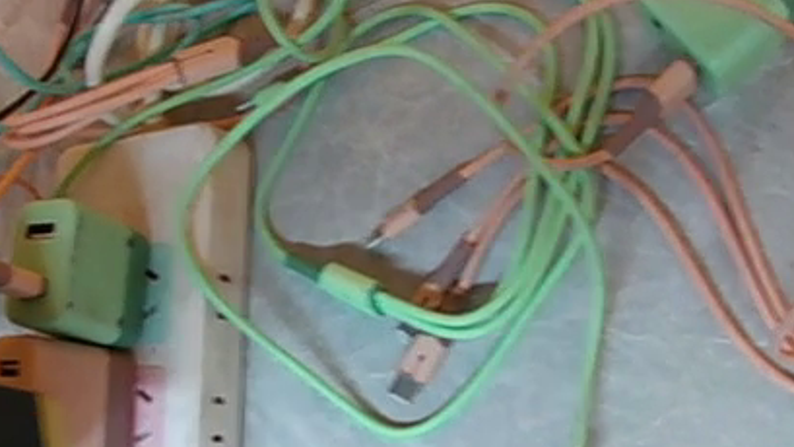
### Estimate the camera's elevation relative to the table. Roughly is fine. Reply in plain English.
The camera is at 25 centimeters.

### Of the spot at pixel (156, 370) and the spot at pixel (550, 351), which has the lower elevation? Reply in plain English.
The spot at pixel (550, 351) is lower.

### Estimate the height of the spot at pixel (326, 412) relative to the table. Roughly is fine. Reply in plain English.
Its height is 0 centimeters.

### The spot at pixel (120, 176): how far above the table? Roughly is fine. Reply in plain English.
Its height is 3 centimeters.

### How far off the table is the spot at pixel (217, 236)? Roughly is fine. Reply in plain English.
Its height is 2 centimeters.

